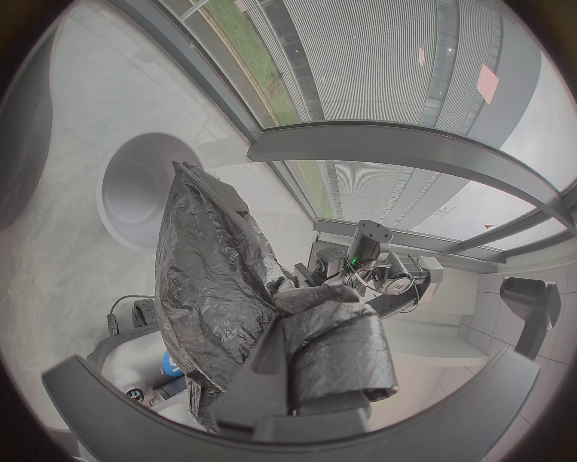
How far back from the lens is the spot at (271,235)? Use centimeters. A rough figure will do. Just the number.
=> 112
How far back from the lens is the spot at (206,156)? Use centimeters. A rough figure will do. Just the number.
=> 54
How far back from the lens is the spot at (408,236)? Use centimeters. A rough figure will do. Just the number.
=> 147
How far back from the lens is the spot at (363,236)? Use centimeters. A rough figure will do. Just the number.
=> 23
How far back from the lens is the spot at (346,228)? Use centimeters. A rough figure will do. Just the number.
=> 182
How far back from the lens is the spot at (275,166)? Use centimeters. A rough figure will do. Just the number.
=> 89
